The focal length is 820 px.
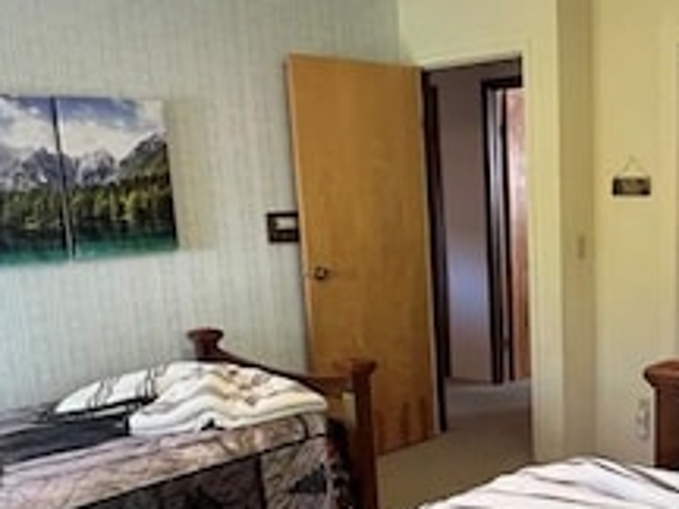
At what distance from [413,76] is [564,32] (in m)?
0.85

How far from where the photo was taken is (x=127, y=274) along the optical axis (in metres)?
3.45

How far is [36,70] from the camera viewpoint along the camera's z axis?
327 cm

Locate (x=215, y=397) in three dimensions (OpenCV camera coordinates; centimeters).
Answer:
(-35, 45, 268)

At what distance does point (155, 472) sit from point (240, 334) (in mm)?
1334

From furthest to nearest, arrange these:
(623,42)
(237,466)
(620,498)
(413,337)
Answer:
(413,337), (623,42), (237,466), (620,498)

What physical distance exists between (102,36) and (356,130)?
3.44 ft

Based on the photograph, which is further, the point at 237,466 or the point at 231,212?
the point at 231,212

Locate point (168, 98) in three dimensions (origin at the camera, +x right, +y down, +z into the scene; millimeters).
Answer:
(-604, -582, 3516)

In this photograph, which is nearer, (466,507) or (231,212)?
(466,507)

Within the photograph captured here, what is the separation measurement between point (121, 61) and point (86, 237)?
67 centimetres

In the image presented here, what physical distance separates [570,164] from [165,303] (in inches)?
69.2

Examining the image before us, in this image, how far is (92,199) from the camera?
3361 millimetres

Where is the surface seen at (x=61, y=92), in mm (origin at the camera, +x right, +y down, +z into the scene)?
(-917, -549, 3314)

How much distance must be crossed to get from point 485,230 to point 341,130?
5.94 ft

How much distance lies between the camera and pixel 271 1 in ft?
12.2

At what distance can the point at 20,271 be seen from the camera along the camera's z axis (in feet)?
10.7

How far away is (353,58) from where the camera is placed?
3.96 m

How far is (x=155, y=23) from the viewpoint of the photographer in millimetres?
3472

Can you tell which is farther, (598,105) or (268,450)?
(598,105)

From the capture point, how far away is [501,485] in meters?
1.63

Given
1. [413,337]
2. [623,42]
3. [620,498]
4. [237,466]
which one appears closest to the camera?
[620,498]

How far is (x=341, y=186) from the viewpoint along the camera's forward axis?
12.6 ft
